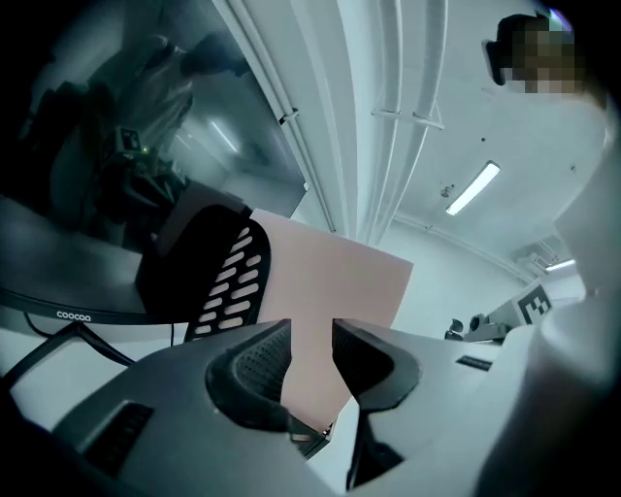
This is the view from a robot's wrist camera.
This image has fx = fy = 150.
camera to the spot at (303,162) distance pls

About 1.000 m.

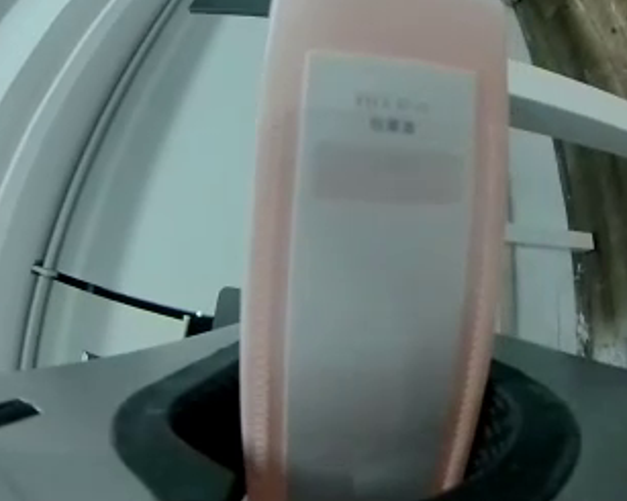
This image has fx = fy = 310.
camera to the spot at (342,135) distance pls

About 0.058 m.

